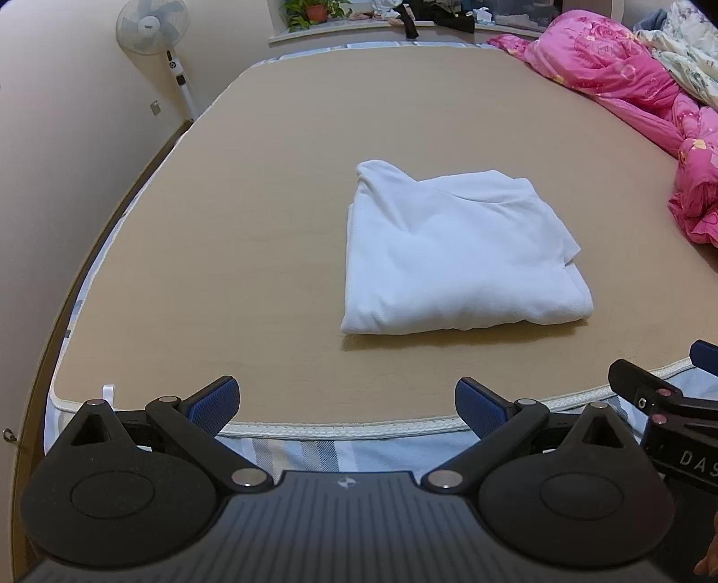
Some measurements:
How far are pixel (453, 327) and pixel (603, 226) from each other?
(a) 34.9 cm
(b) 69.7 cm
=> a
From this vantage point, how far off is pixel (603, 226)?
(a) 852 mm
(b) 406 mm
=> b
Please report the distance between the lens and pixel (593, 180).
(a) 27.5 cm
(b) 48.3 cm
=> b
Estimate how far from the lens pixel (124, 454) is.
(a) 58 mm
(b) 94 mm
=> a
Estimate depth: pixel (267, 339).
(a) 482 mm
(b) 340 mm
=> b
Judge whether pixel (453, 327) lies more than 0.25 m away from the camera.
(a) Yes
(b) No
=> a
